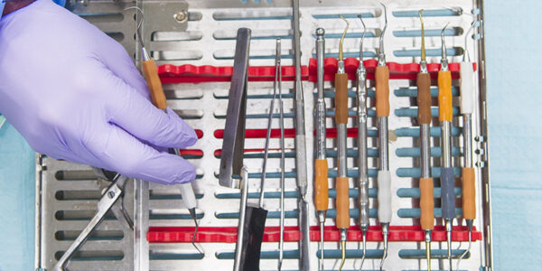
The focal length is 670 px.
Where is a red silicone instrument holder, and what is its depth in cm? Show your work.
Position in the image: (315, 234)
Opposite edges: (147, 237), (481, 234)
Size in pixels = √((481 - 147)² + (237 - 234)²) = 334 px
True size ≈ 21.8 cm
Distance = focal length · true size / size in pixels = 670 · 21.8 / 334 = 43.7 cm
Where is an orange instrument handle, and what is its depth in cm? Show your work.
Position in the image: (469, 193)
Opposite edges: (468, 167), (470, 219)
Size in pixels = √((470 - 468)² + (219 - 167)²) = 52 px
True size ≈ 3.4 cm
Distance = focal length · true size / size in pixels = 670 · 3.4 / 52 = 43.8 cm
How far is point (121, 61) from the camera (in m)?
0.430
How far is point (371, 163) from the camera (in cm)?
45.4
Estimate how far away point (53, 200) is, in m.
0.460
